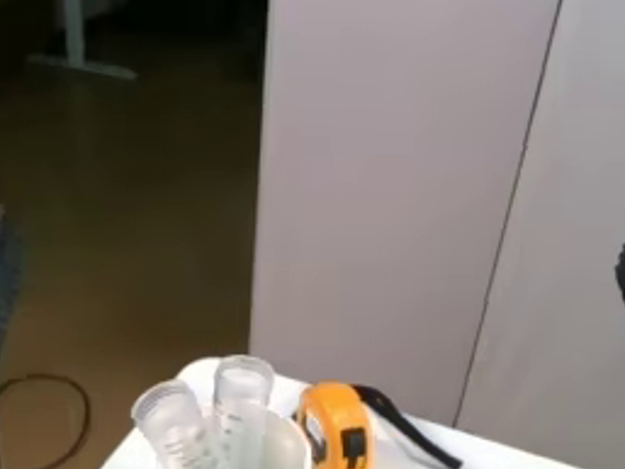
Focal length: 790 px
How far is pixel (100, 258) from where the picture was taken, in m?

I'd estimate 2.083 m.

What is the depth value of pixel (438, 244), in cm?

The depth is 124.9 cm.

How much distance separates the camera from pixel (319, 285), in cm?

Roughly 124.7 cm from the viewpoint.

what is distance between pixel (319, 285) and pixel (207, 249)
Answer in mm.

About 984 mm.

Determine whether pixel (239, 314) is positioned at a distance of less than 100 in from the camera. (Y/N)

Y.

